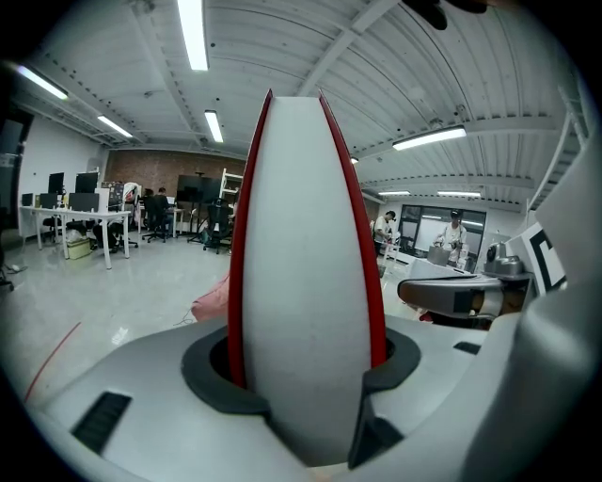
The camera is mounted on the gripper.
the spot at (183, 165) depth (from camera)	10.5 ft
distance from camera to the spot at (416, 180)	11.2 ft
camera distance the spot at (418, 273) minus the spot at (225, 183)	-5.8 ft
